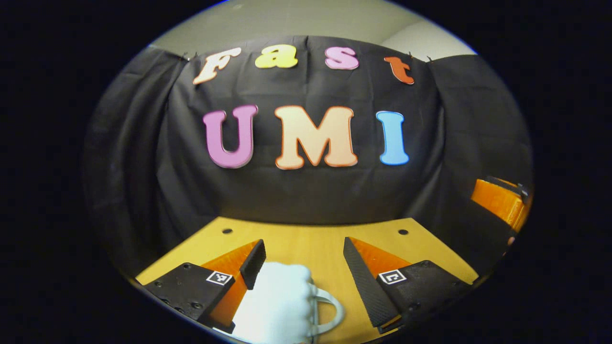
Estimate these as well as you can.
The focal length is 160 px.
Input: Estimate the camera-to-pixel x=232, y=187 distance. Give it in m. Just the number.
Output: 0.668
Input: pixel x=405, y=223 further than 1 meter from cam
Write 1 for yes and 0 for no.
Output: 0
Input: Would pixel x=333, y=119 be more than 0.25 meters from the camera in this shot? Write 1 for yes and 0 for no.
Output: 1
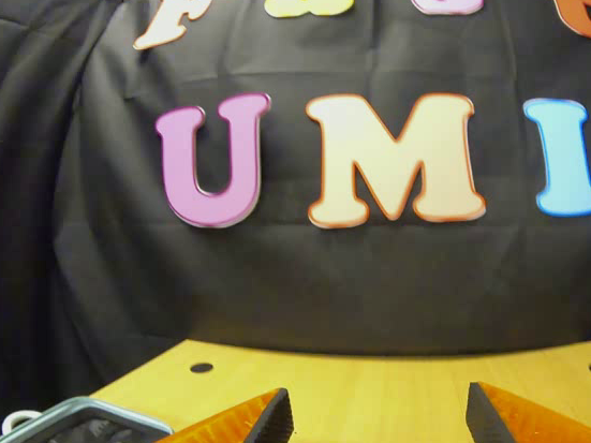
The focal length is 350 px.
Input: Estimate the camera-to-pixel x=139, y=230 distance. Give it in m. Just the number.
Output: 0.883
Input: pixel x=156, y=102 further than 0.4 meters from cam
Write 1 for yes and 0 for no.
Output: 1
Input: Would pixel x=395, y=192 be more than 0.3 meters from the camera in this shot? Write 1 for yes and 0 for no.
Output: 1
